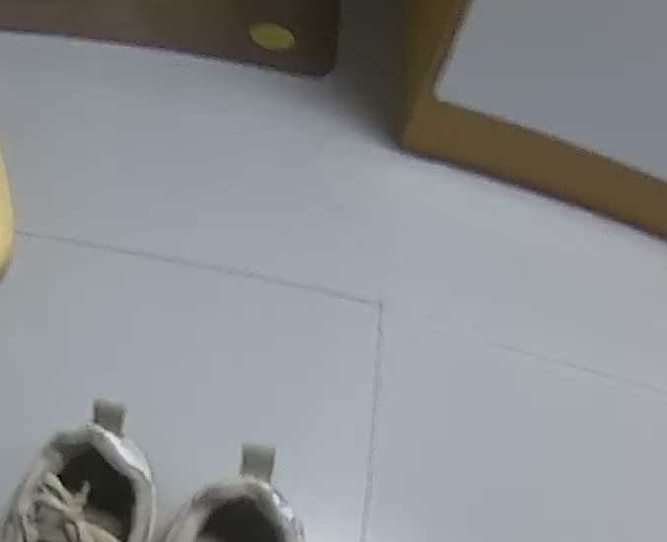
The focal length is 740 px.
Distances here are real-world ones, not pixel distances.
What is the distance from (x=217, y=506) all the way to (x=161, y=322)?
8.67 inches

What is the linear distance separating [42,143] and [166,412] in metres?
0.331

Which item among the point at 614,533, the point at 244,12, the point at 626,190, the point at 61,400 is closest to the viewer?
the point at 61,400

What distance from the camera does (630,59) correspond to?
67.1 centimetres

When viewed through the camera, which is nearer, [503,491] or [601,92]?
[503,491]

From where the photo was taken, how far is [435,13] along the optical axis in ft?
2.515

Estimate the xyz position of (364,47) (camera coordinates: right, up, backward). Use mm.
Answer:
(48, 295, -933)

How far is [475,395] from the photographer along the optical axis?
2.121 ft

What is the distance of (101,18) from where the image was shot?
0.857 meters

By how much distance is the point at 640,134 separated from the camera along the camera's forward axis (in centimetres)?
74.2

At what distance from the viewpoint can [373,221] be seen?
741mm

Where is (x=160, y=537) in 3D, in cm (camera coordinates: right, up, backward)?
(-12.2, -18.9, -48.3)

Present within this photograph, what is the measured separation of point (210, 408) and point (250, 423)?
34mm

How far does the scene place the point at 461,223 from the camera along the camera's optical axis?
2.538 feet

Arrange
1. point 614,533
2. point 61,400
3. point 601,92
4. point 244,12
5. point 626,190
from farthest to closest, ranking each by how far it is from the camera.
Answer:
point 244,12
point 626,190
point 601,92
point 614,533
point 61,400

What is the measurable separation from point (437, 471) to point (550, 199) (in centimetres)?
39.6

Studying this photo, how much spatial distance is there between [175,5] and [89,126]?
26.7cm

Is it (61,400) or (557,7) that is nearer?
(61,400)

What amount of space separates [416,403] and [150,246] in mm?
278

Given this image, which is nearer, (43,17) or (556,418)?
(556,418)

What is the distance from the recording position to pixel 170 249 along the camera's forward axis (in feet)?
2.156

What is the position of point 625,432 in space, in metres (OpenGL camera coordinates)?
(0.293, -0.145, -0.670)

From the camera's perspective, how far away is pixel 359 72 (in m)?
0.897
